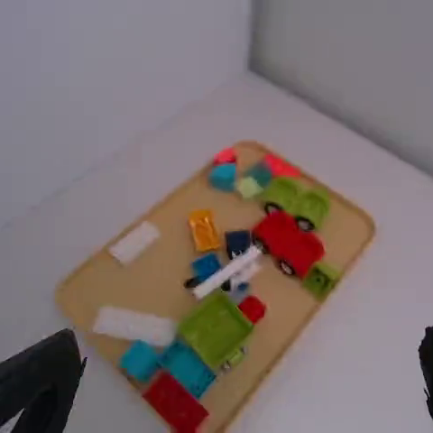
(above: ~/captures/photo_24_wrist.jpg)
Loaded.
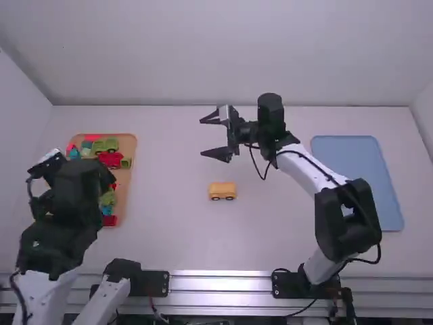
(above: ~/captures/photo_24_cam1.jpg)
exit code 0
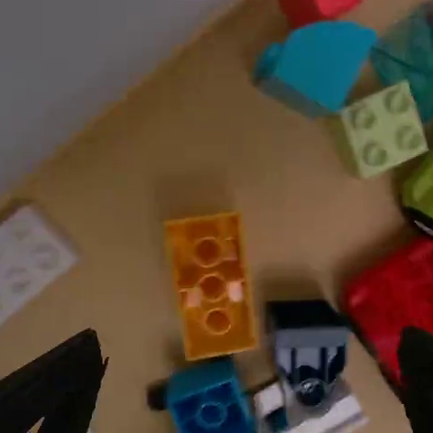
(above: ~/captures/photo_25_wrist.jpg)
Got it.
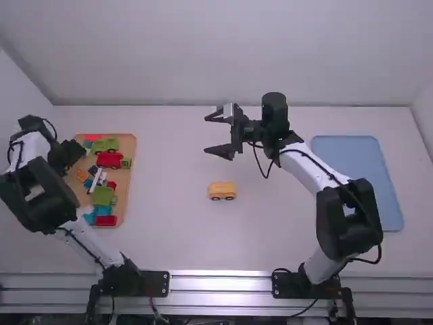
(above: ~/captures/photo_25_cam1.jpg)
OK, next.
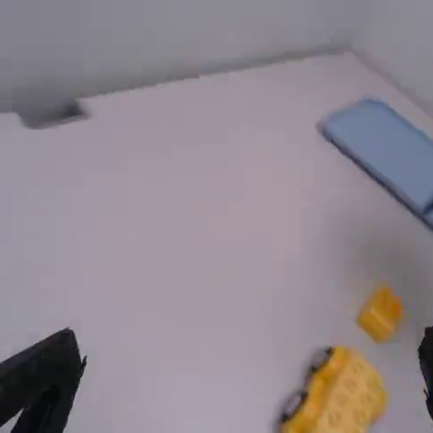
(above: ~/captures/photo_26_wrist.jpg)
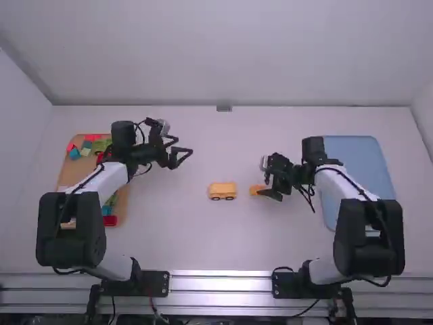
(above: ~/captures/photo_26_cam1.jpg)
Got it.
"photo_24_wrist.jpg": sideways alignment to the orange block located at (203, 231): 6.4 centimetres to the left
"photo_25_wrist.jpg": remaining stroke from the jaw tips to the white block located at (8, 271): 5.9 centimetres
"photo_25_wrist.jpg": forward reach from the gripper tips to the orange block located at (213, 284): 5.5 centimetres
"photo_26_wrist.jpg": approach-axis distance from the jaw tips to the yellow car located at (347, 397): 10.2 centimetres
